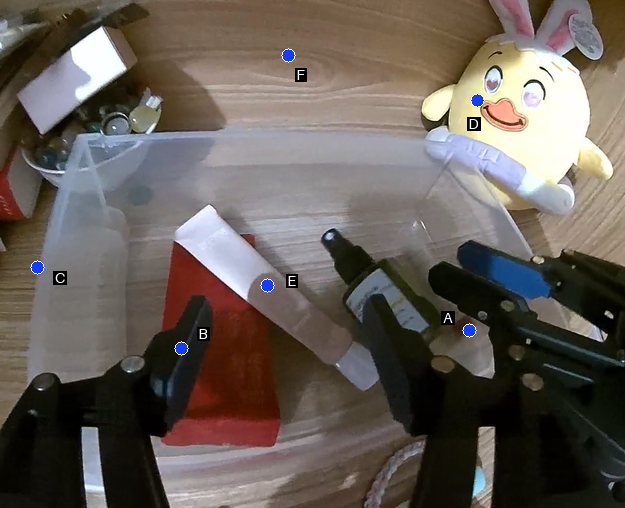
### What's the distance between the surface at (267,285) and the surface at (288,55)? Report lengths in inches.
7.8

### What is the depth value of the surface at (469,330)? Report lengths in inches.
8.6

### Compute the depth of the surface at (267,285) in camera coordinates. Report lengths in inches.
7.1

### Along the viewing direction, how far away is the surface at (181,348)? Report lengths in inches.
3.4

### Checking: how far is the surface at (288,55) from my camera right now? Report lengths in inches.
9.5

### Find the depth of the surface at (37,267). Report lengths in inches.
6.3

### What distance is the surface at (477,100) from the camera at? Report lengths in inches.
10.0

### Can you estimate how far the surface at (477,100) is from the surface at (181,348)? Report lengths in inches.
12.3

